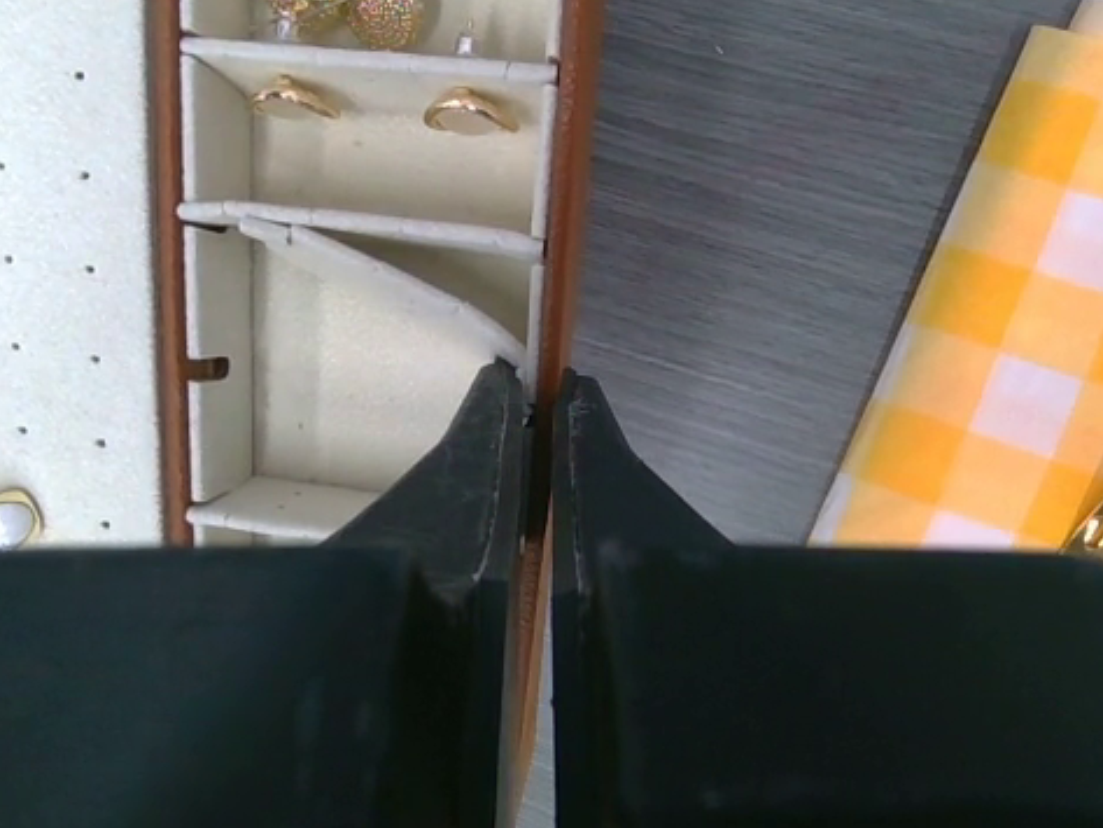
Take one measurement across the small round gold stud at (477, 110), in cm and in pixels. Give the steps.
Real size: about 1.1 cm
Edge pixels: (427, 110), (507, 110)
Size in the image = 507 - 427 = 80 px
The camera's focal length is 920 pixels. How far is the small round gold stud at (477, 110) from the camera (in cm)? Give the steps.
Distance = focal length * real size / size in the image = 920 * 1.1 / 80 = 12.7 cm
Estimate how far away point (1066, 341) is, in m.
0.271
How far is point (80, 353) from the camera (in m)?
0.141
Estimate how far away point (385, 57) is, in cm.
12.9
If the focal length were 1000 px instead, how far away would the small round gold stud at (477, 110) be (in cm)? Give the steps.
Distance = focal length * real size / size in the image = 1000 * 1.1 / 80 = 13.8 cm
